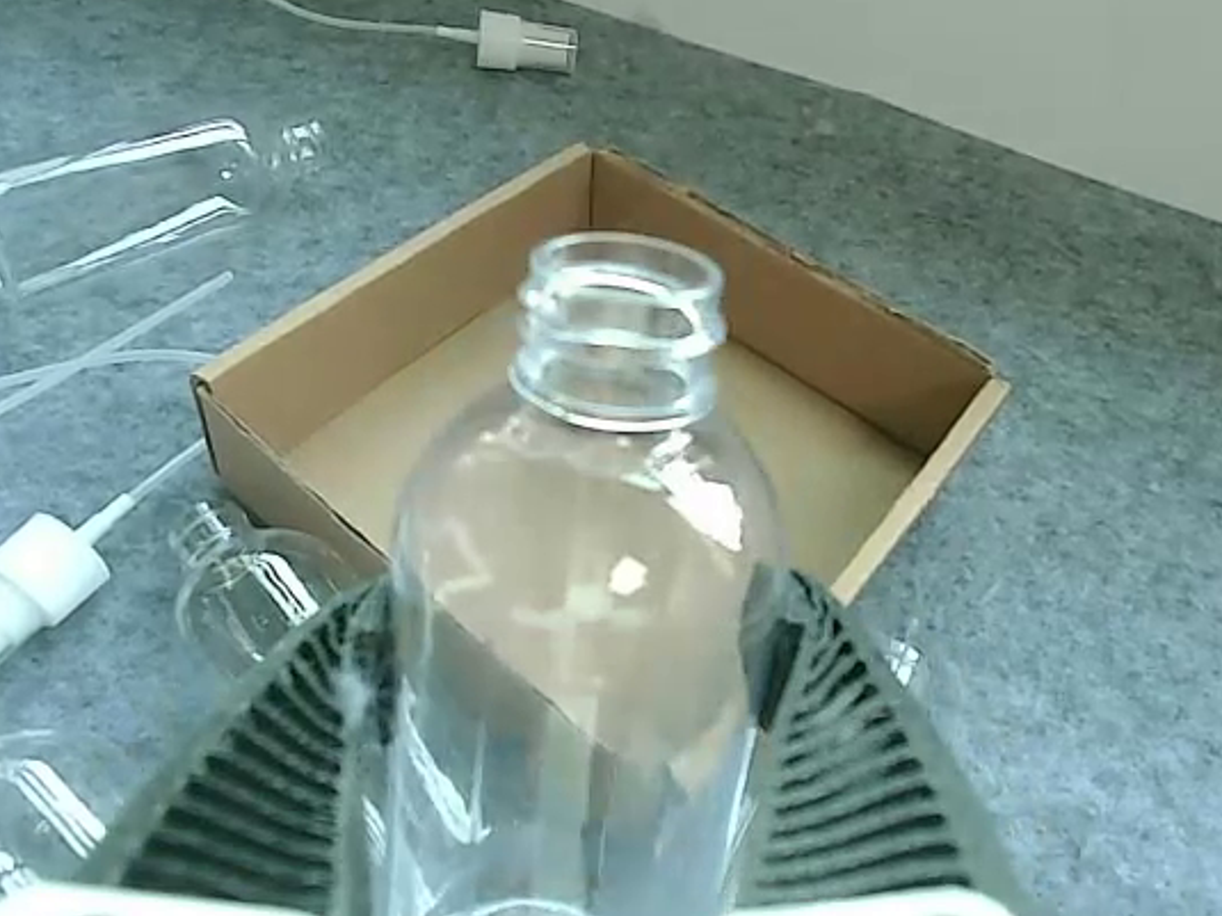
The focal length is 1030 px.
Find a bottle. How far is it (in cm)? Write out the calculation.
Position in the image: (65, 218)
Opposite edges: (140, 141), (166, 250)
Size in the image = √((166 - 140)² + (250 - 141)²) = 112 px
Actual size ≈ 3.5 cm
Depth = focal length × actual size / size in the image = 1030 × 3.5 / 112 = 32.2 cm
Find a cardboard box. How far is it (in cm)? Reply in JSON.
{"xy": [857, 400], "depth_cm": 31.7}
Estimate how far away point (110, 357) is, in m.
0.303
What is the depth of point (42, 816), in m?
0.216
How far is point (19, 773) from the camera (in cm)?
21.8
